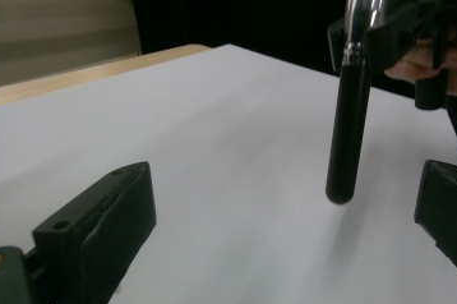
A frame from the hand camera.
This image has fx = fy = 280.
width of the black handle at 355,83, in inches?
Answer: I'd put it at 0.6 inches.
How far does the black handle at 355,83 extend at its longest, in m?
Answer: Somewhere around 0.076 meters.
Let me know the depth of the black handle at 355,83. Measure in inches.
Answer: Somewhere near 5.7 inches.
